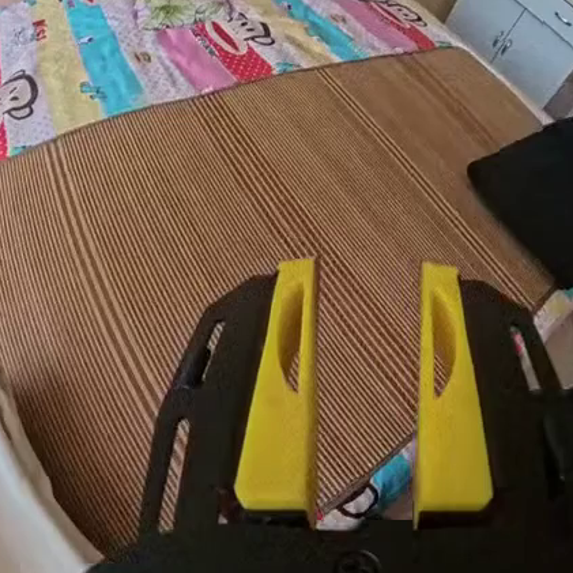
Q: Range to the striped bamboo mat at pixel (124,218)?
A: 73.6 centimetres.
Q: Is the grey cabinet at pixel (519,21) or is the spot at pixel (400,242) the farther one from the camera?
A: The grey cabinet at pixel (519,21).
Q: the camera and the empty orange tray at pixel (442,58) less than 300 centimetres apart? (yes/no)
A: Not in this picture.
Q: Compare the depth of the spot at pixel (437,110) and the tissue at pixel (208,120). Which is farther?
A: Not in this picture.
